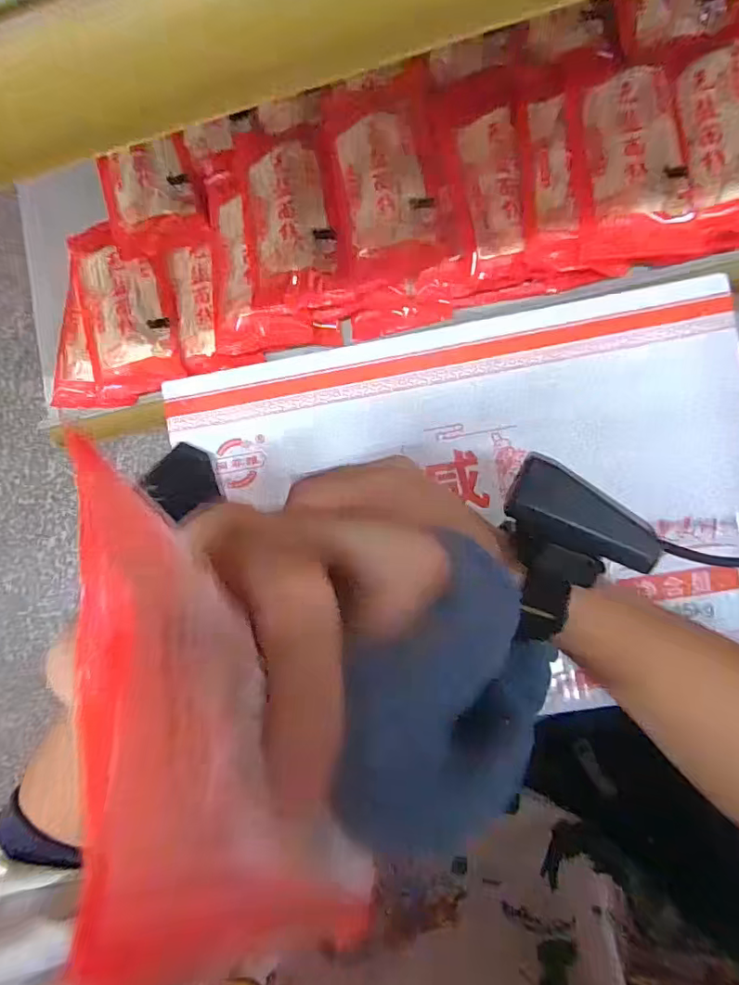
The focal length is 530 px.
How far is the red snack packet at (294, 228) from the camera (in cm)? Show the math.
Endpoints: (285, 131), (303, 308)
True size ≈ 14.1 cm
Apparent size = sqrt((303 - 285)^2 + (308 - 131)^2) = 178 px
Depth = focal length * true size / apparent size = 530 * 14.1 / 178 = 42.0 cm
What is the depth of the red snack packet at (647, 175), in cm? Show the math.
Endpoints: (641, 64), (647, 263)
True size ≈ 14.4 cm
Apparent size = sqrt((647 - 641)^2 + (263 - 64)^2) = 199 px
Depth = focal length * true size / apparent size = 530 * 14.4 / 199 = 38.4 cm
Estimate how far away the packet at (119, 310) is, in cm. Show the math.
Endpoints: (103, 223), (145, 395)
True size ≈ 15.5 cm
Apparent size = sqrt((145 - 103)^2 + (395 - 223)^2) = 177 px
Depth = focal length * true size / apparent size = 530 * 15.5 / 177 = 46.4 cm
